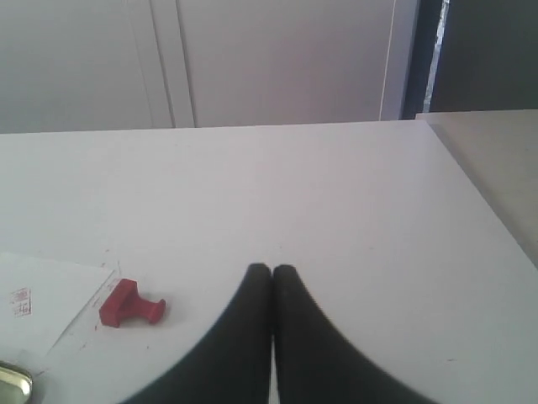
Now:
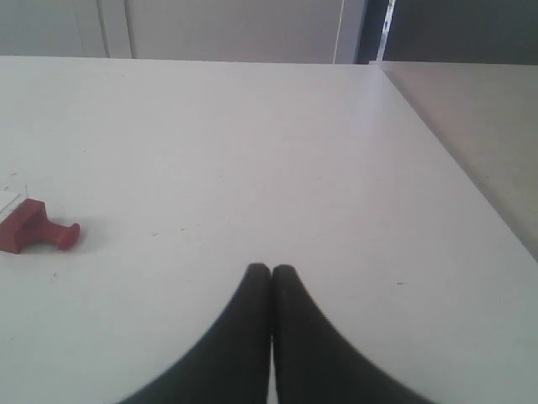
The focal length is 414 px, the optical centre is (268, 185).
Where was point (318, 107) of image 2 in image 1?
[366, 169]
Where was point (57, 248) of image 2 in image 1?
[148, 323]
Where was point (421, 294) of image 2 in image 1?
[469, 369]
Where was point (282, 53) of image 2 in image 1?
[329, 102]
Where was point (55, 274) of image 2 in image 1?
[148, 347]
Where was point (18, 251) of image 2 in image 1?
[118, 325]
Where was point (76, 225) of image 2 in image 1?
[163, 301]
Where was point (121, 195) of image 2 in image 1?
[196, 269]
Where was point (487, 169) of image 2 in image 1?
[536, 231]
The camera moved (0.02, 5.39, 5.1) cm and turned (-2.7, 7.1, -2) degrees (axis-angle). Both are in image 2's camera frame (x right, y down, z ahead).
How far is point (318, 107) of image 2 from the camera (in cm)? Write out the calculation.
In image 1: (366, 169)
Lens distortion: small
Corrected for the turn = (366, 169) rotated by (2.7, -7.1, 2) degrees = (314, 152)
Shift in y = 152 − 107 = 45 px
Pixels from centre = 152 − 185 = -33 px
Depth = (focal length × move down − pixels from centre × move ahead) / shift = (414 × 5.39 − (-33) × 5.1) / 45 = (2231.46 − (-168.3)) / 45 = 2399.76 / 45 = 53.3 cm
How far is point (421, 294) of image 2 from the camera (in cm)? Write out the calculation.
In image 1: (469, 369)
Lens distortion: small
Corrected for the turn = (469, 369) rotated by (2.7, -7.1, 2) degrees = (400, 343)
Shift in y = 343 − 294 = 49 px
Pixels from centre = 343 − 185 = 158 px
Depth = (focal length × move down − pixels from centre × move ahead) / shift = (414 × 5.39 − 158 × 5.1) / 49 = (2231.46 − 805.8) / 49 = 1425.66 / 49 = 29.1 cm
